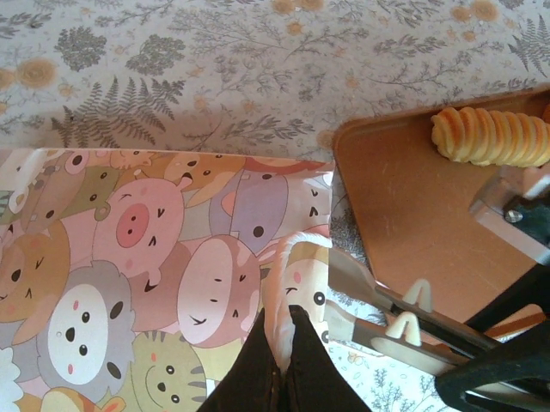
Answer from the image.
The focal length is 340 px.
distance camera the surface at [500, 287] 0.373m
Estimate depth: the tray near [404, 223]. 0.382m
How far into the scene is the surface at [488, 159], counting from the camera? 0.390m
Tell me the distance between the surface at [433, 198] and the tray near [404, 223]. 0.050m
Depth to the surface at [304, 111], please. 0.411m
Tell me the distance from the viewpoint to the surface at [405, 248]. 0.374m
